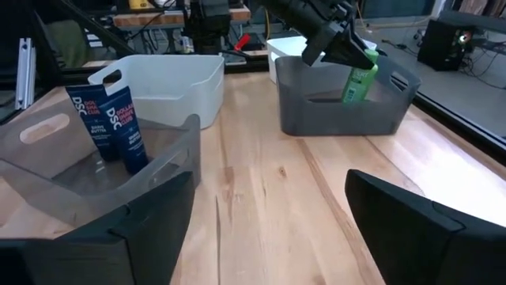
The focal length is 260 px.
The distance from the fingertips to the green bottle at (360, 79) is 0.358 metres.
